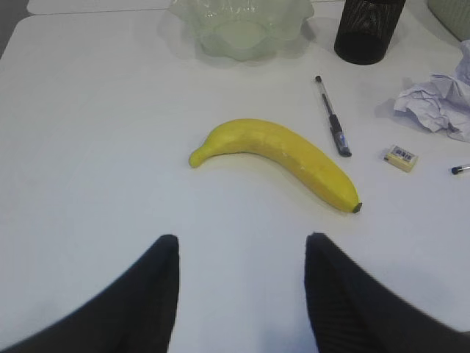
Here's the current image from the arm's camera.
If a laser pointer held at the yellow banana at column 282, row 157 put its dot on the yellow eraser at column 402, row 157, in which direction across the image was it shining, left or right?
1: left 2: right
2: right
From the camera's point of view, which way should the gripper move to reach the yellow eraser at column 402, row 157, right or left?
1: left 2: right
2: right
